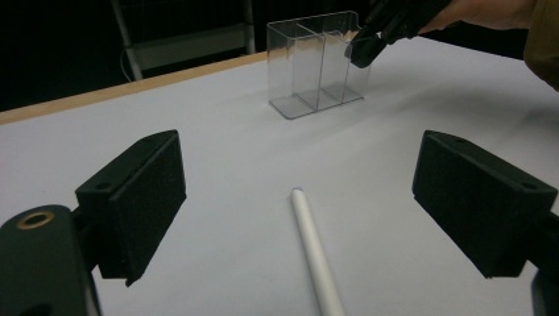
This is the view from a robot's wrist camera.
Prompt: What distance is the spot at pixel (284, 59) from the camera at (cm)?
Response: about 33.7cm

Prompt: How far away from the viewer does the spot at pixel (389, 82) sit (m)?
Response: about 0.463m

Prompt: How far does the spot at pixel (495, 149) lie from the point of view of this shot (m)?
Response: about 0.312m

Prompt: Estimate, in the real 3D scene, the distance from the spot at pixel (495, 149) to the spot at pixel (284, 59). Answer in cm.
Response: about 25.6cm

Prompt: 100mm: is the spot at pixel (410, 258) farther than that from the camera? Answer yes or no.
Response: yes

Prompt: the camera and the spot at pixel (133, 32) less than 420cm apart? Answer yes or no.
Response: yes

